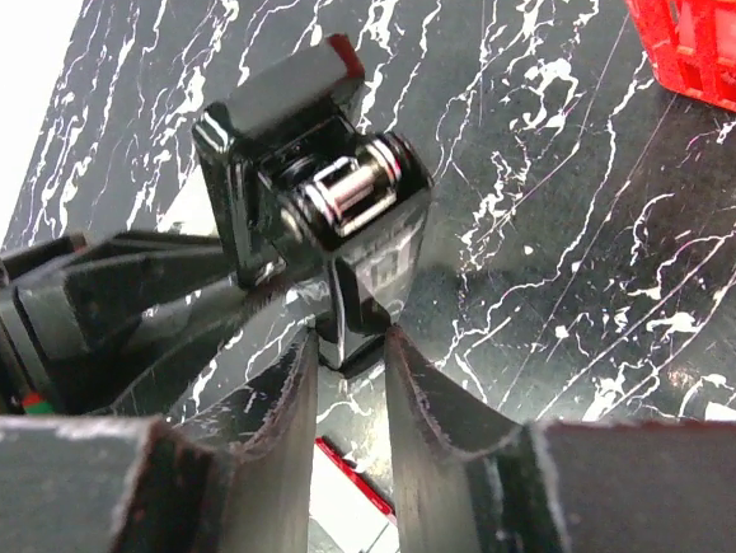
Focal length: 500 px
(1) how far away is pixel column 159, row 259 from pixel column 190, row 32
I need it in centimeters.
Solution: approx. 36.0 cm
(2) how far away is pixel column 493, row 164 from pixel column 253, row 18
I need it in centimeters.
Solution: approx. 24.9 cm
(3) how far away is pixel column 412, row 27 from pixel column 711, row 413
I need it in centimeters.
Solution: approx. 28.4 cm
(4) Find which of pixel column 61, row 354 and pixel column 190, row 32 lies farther from the camera.
Solution: pixel column 190, row 32
(5) Can you tell if pixel column 253, row 18 is closer to the camera than pixel column 159, row 259?
Solution: nope
